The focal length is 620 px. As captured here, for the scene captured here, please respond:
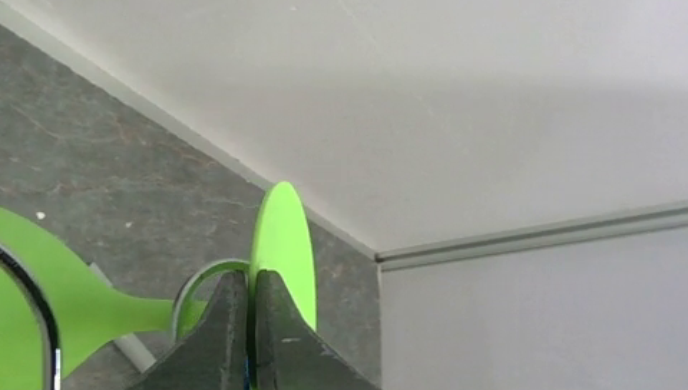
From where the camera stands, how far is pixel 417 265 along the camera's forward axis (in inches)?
42.06

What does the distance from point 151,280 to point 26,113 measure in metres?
0.196

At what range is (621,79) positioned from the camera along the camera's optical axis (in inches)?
25.73

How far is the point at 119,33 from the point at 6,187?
18.6 centimetres

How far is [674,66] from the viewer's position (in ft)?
2.085

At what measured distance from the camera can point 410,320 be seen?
1.040 meters

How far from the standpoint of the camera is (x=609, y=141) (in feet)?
2.487

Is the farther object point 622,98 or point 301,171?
point 301,171

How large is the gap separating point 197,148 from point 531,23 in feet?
1.207

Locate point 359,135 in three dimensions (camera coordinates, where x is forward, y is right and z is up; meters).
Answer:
(0.742, 0.015, 0.070)

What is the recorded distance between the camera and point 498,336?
963 mm

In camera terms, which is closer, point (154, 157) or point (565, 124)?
point (154, 157)

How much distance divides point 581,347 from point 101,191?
2.253ft

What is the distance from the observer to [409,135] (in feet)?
2.441

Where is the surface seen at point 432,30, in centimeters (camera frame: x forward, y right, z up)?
(58.4, 7.8, 15.0)

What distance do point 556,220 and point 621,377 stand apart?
23.0cm

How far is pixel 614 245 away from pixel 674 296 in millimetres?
100

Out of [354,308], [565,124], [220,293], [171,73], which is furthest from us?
[354,308]

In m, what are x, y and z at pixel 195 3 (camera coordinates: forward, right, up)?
(0.542, -0.133, 0.171)

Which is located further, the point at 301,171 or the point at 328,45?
the point at 301,171

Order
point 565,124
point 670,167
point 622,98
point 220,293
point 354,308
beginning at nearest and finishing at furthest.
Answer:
point 220,293 → point 622,98 → point 565,124 → point 670,167 → point 354,308

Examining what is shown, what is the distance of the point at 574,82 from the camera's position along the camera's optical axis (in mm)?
656

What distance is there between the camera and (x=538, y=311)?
0.949 meters
